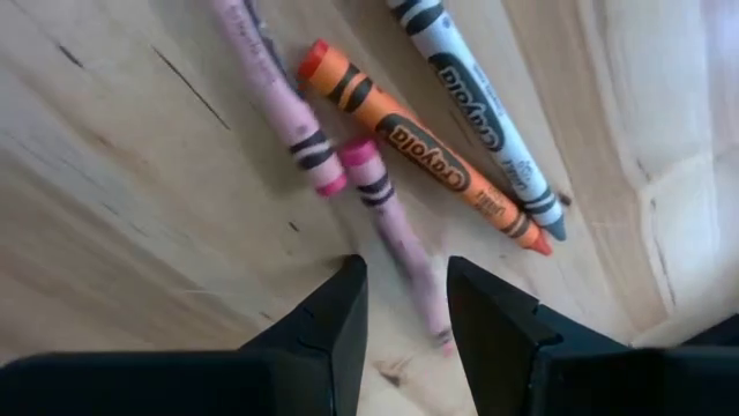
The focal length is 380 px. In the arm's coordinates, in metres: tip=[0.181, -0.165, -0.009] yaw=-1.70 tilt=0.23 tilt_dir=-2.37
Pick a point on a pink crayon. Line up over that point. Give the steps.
Pink crayon: pixel (393, 225)
Where the gripper would land: (408, 262)
Gap right in the picture ≈ -0.006 m
Gap up in the picture ≈ 0.014 m
Picture right, in the arm's axes = (cos(yaw), sin(yaw)) = (cos(-1.70), sin(-1.70)) = (-0.129, -0.992)
Picture up, in the arm's axes = (-sin(yaw), cos(yaw)) = (0.992, -0.129)
Move = gap right × picture right + gap up × picture up = -0.006 × (-0.129, -0.992) + 0.014 × (0.992, -0.129) = (0.015, 0.004) m
New position = tip + move = (0.181, -0.165) + (0.015, 0.004) = (0.196, -0.161) m
Length of the move = √(0.015² + 0.004²) = 0.016 m
Lined up before the move (within 0.02 m)? 0.016 < 0.02, so yes
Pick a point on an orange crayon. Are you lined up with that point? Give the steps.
Orange crayon: pixel (424, 148)
Where the gripper would land: (408, 262)
Gap right in the picture ≈ 0.000 m
Gap up in the picture ≈ 0.038 m
Picture right, in the arm's axes = (cos(yaw), sin(yaw)) = (cos(-1.70), sin(-1.70)) = (-0.129, -0.992)
Picture up, in the arm's axes = (-sin(yaw), cos(yaw)) = (0.992, -0.129)
Move = gap right × picture right + gap up × picture up = 0.000 × (-0.129, -0.992) + 0.038 × (0.992, -0.129) = (0.038, -0.005) m
New position = tip + move = (0.181, -0.165) + (0.038, -0.005) = (0.219, -0.170) m
Length of the move = √(0.038² + (-0.005)²) = 0.038 m
Lined up (within 0.02 m)? 0.038 ≥ 0.02, so no
